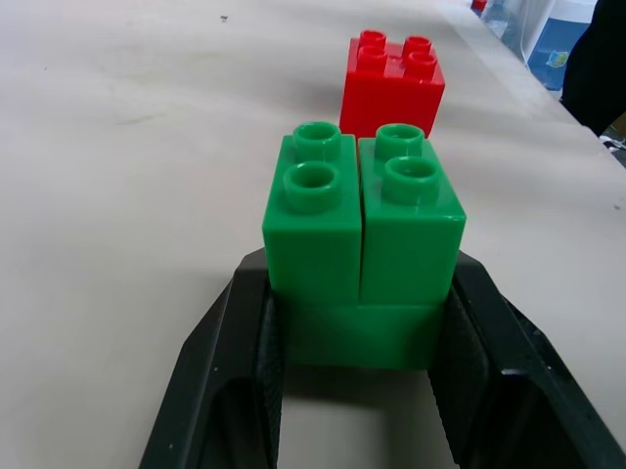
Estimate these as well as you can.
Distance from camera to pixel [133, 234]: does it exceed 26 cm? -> No.
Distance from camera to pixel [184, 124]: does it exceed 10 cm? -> Yes.
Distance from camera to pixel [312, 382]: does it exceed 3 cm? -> Yes.
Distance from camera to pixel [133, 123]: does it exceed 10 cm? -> Yes.
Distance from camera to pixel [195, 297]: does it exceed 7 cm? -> Yes.
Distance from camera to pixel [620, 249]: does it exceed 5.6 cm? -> Yes.
